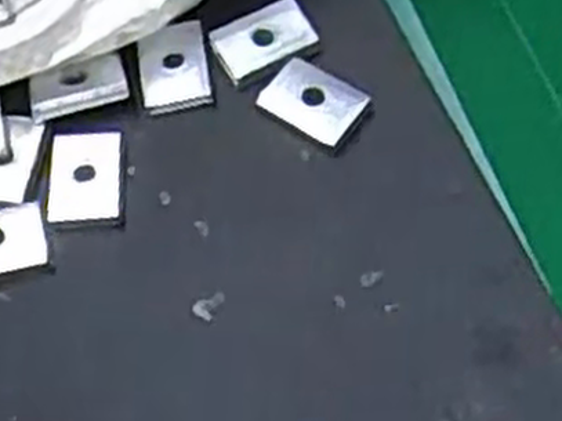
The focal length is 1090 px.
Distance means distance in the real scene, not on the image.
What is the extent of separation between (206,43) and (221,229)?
0.201ft

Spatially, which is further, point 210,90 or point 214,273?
point 210,90

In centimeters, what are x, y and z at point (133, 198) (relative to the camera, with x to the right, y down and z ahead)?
(-4.1, -0.3, 30.7)

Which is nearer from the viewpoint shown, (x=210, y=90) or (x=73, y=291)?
(x=73, y=291)

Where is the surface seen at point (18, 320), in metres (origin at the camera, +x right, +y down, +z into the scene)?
(-0.070, 0.029, 0.291)

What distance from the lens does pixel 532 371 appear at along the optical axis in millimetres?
269

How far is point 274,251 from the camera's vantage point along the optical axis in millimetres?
291

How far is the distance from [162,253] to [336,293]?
4.9cm

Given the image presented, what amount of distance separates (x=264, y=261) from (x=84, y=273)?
4.9 cm

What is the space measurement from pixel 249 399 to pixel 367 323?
0.119 ft

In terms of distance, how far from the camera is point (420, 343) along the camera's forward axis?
0.911ft

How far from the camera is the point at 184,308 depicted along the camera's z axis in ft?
0.943

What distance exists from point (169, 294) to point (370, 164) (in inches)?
2.64

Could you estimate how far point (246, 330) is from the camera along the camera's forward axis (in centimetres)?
28.4

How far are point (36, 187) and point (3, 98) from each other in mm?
30

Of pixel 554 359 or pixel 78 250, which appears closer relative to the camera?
pixel 554 359

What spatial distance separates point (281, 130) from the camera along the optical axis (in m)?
0.313

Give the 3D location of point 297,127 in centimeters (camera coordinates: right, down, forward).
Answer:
(0.5, -2.4, 31.2)

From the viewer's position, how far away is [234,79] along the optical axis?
323 millimetres

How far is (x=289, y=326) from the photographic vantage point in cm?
28.4

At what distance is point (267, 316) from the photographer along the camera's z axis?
0.285 meters
